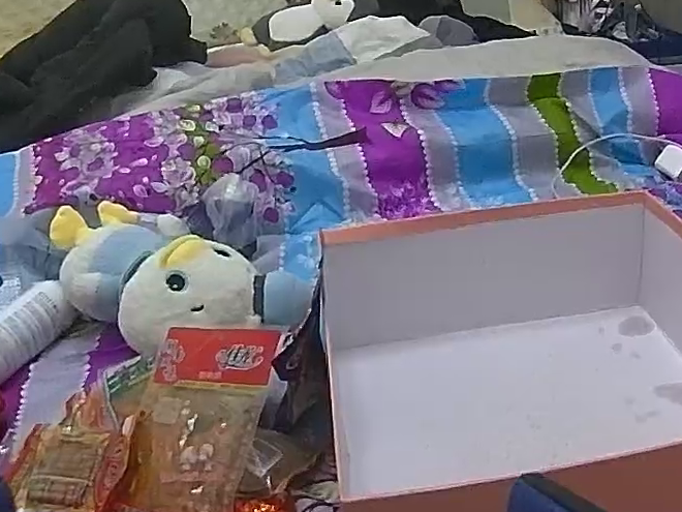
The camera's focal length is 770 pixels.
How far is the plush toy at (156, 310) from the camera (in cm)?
69.8
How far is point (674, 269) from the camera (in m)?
0.59
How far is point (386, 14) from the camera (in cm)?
171.4
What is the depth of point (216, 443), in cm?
53.5
